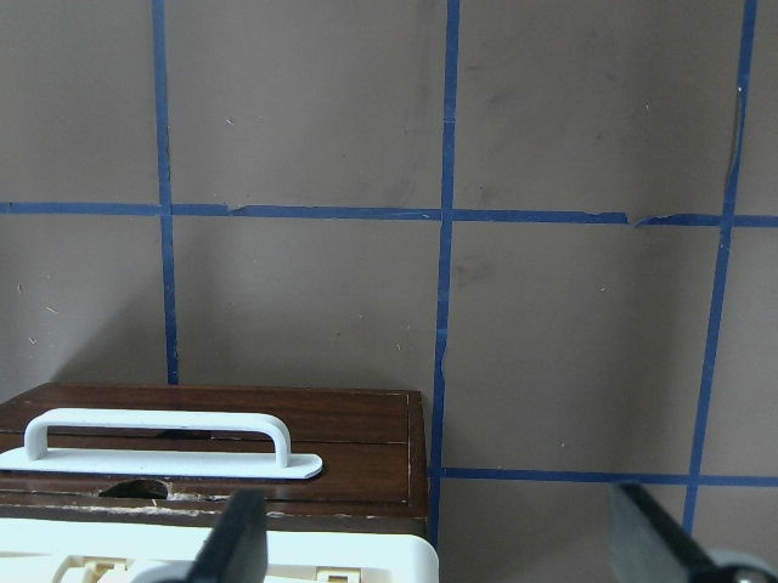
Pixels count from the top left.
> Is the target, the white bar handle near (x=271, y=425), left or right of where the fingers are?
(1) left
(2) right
1
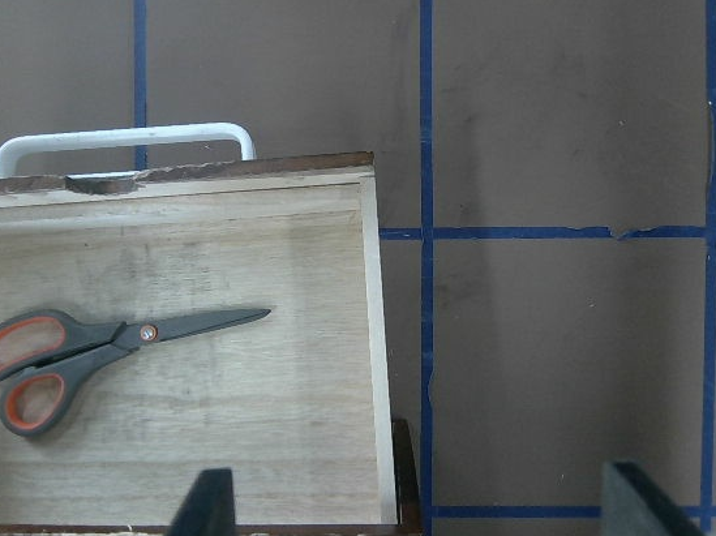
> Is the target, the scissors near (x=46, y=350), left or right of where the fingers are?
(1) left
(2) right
1
